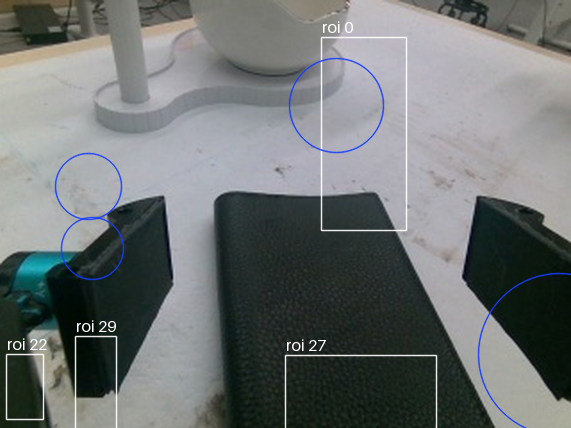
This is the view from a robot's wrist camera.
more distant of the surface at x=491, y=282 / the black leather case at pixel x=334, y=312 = the black leather case at pixel x=334, y=312
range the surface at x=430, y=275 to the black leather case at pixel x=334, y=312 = 7.6 centimeters
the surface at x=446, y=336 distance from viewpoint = 16.4 centimeters
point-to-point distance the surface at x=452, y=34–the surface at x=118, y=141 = 51.6 centimeters
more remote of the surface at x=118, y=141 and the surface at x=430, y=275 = the surface at x=118, y=141
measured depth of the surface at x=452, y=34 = 56.8 centimeters
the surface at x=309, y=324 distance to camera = 16.0 centimeters
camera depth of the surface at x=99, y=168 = 24.5 centimeters
